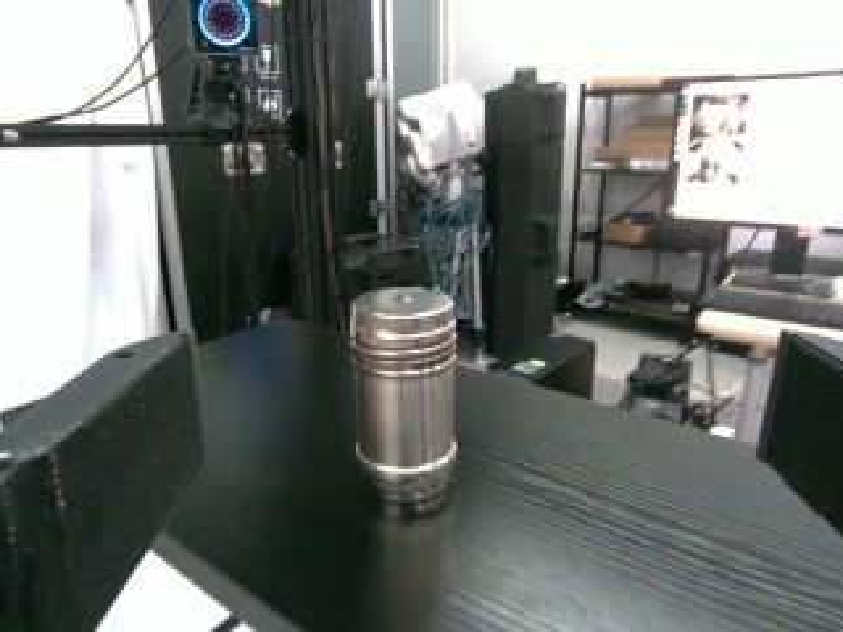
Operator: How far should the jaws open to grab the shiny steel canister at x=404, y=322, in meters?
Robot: Maybe 0.037 m.
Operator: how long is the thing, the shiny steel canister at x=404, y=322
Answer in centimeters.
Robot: close to 8.4 cm
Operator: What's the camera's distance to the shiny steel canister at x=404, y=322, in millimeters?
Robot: Maybe 207 mm.
